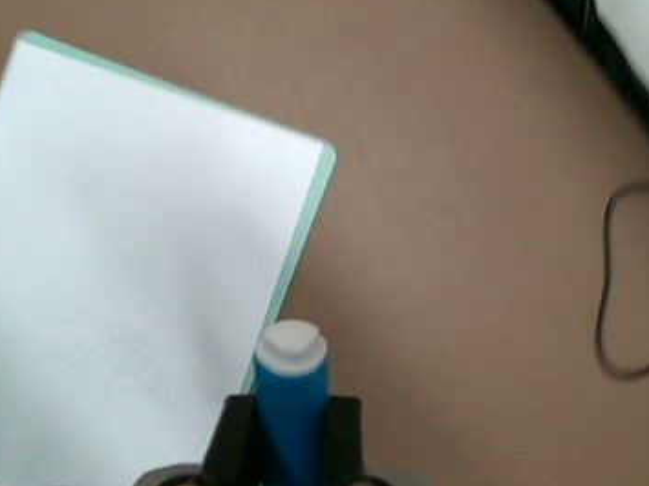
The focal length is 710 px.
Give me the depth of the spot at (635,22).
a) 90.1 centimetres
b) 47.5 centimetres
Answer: b
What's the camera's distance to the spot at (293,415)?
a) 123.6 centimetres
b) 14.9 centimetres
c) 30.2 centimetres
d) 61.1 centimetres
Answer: b
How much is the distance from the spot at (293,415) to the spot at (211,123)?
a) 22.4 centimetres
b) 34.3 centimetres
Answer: b
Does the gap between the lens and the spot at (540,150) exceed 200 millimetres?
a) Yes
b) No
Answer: a
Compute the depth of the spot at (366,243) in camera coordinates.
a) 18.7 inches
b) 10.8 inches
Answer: a
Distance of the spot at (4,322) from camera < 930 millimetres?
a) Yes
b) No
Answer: a
